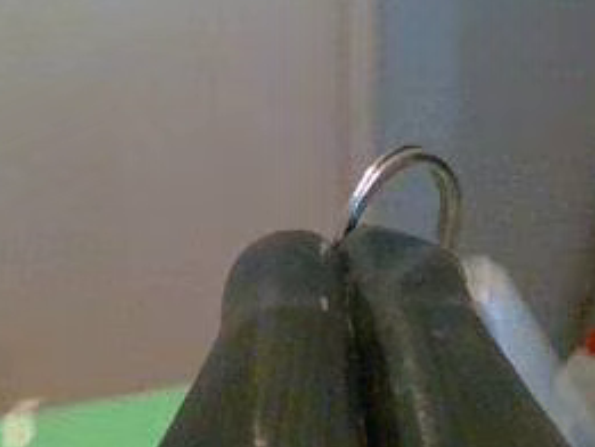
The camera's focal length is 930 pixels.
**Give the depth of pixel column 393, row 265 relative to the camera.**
8.8 cm

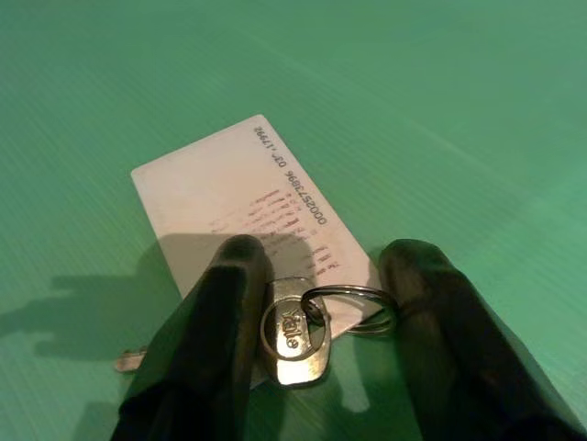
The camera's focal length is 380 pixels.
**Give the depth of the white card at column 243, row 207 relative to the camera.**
12.0 cm

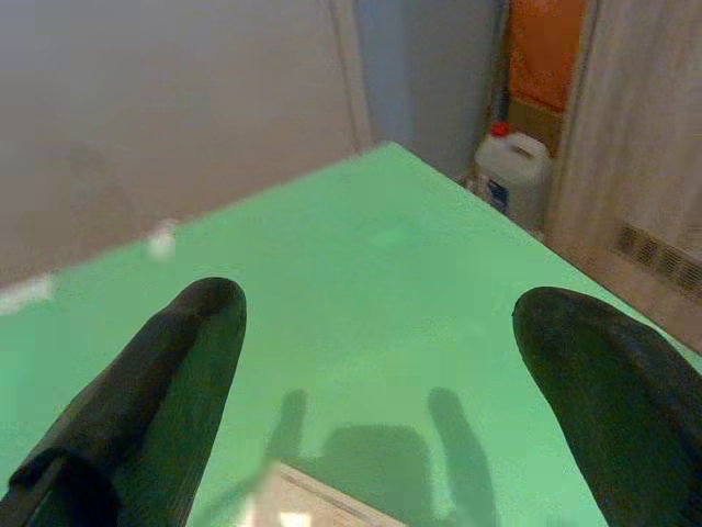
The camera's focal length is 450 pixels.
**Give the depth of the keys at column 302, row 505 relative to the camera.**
21.3 cm

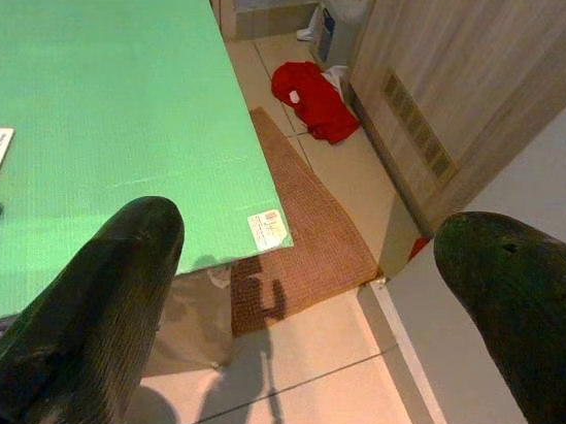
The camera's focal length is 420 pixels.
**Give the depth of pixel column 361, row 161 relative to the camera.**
101.6 cm

